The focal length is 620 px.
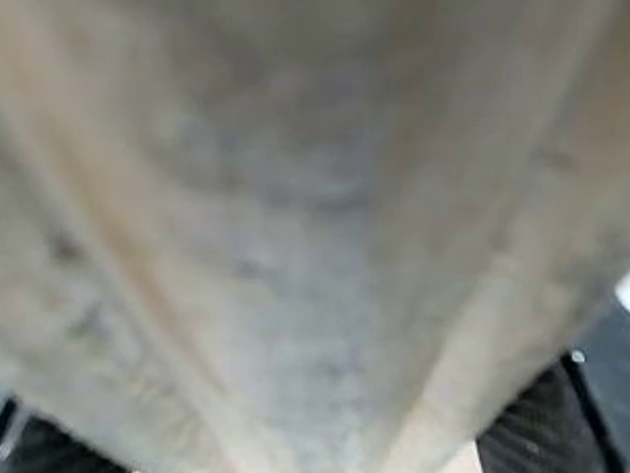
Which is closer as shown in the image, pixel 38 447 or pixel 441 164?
pixel 441 164

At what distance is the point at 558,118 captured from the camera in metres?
0.04

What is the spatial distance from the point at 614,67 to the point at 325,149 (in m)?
0.02

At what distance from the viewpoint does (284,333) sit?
5.2cm

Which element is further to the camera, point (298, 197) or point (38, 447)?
point (38, 447)

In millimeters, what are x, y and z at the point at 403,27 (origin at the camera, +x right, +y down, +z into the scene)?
(5, -11, 33)

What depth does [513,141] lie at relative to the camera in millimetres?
39

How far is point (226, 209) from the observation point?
0.135 ft

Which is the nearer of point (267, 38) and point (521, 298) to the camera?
point (267, 38)

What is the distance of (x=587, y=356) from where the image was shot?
0.207ft

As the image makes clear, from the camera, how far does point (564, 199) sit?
0.04 metres

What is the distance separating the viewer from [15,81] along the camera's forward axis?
3.5 cm

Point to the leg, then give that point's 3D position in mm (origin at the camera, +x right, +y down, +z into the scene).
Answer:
(281, 67), at (-2, -9, 34)

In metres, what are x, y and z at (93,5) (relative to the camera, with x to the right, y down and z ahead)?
(-0.012, -0.012, 0.032)

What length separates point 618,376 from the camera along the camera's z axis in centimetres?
6.2
